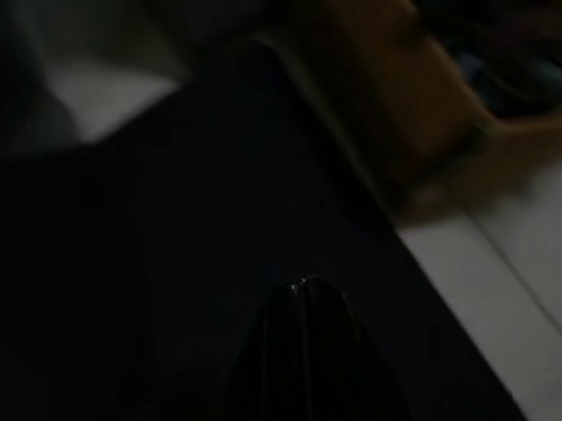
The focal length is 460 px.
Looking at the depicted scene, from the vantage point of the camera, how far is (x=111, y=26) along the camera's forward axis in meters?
0.843

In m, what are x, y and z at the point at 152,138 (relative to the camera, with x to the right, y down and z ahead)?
(-0.238, -0.132, 0.821)

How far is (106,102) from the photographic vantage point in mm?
822

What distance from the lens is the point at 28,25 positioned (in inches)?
32.02

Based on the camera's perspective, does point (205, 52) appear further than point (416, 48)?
Yes

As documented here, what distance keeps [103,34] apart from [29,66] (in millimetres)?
147

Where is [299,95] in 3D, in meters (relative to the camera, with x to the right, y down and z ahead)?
(0.033, -0.215, 0.852)

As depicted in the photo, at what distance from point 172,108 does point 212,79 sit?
3.73 inches

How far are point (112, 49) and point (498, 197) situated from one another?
75.2cm

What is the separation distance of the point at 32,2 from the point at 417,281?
2.776ft

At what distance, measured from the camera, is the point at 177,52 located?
0.858m

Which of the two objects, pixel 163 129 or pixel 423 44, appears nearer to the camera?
pixel 423 44

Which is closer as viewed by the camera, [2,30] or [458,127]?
[458,127]

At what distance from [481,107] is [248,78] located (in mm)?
527

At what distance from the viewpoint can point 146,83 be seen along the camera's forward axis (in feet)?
2.778

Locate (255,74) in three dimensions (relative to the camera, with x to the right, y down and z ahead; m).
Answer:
(-0.050, -0.258, 0.856)

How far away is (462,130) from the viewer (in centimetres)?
43.7

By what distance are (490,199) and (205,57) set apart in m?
0.576

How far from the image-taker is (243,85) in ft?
2.790

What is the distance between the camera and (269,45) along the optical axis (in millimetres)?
867

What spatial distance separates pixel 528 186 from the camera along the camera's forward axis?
0.830 m
